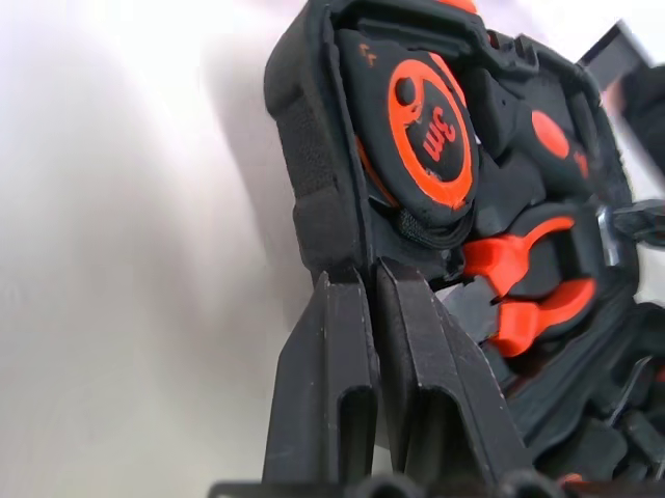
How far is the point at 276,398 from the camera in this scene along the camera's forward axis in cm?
6.1

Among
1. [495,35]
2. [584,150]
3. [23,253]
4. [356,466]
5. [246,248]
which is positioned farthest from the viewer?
[584,150]

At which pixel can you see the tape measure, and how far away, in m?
[425,130], 0.117 m

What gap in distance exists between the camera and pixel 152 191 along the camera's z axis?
0.369 feet

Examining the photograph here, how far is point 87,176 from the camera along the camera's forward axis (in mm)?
104

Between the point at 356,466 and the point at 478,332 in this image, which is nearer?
the point at 356,466

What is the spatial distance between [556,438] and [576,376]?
28 mm

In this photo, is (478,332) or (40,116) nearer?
(40,116)

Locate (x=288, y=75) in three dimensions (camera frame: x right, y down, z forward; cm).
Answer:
(-1.1, -4.7, 10.6)

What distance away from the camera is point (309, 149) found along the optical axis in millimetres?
104

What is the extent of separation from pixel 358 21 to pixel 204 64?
5.6 cm

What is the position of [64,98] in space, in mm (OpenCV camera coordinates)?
(-71, -42, 108)

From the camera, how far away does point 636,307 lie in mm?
189

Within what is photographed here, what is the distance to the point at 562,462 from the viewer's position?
143 millimetres

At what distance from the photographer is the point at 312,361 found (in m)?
0.06

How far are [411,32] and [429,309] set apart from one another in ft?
0.34

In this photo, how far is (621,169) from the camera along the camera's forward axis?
230 millimetres

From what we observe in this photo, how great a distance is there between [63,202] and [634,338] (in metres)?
0.22
